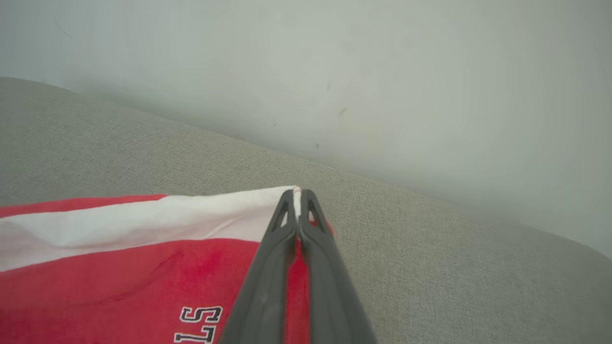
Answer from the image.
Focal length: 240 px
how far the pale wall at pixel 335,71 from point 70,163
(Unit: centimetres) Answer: 32.8cm
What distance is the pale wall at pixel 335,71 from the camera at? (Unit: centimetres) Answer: 31.9cm
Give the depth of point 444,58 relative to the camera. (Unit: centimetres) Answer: 26.5cm
